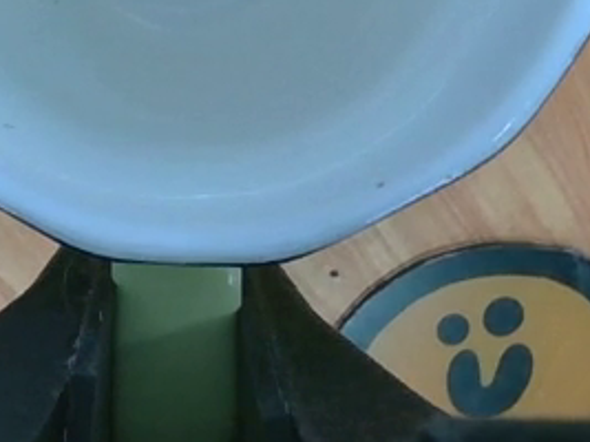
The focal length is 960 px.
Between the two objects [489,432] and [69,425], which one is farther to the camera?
[69,425]

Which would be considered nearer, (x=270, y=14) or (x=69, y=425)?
(x=69, y=425)

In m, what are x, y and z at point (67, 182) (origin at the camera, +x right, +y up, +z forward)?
(-0.022, 0.004, 0.091)

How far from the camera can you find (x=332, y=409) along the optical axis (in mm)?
82

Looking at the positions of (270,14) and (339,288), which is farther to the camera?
(339,288)

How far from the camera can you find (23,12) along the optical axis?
103 mm

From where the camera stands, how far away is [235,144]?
10.4 centimetres

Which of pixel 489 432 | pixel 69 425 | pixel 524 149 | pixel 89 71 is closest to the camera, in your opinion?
pixel 489 432

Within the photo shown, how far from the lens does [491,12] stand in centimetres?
10.6

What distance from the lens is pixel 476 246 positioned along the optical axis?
0.745 feet

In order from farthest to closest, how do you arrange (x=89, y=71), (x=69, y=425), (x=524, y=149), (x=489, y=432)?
(x=524, y=149), (x=89, y=71), (x=69, y=425), (x=489, y=432)

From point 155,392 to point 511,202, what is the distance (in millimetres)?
135

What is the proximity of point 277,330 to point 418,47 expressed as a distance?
3.6 centimetres

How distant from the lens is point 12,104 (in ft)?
0.307

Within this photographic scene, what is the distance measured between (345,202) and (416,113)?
1.4cm

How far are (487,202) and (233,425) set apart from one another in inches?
5.03

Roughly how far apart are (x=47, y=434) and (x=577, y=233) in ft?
0.598

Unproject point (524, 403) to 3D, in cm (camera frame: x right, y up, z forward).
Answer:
(5.4, -4.3, 24.0)

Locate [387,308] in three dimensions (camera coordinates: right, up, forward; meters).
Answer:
(0.021, -0.020, 0.227)

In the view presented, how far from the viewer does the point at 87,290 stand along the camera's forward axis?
110 mm

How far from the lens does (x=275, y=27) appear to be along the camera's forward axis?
116mm

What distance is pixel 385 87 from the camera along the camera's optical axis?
0.108 meters
